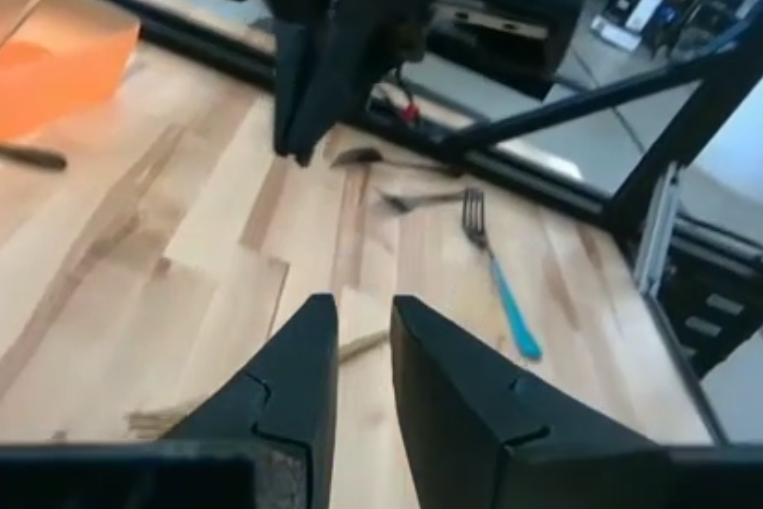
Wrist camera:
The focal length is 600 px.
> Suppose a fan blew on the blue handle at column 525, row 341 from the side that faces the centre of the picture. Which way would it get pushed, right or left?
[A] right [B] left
A
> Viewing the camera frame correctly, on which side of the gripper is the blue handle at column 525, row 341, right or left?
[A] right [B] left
A
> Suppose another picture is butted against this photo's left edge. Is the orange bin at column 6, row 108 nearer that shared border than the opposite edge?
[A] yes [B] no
A
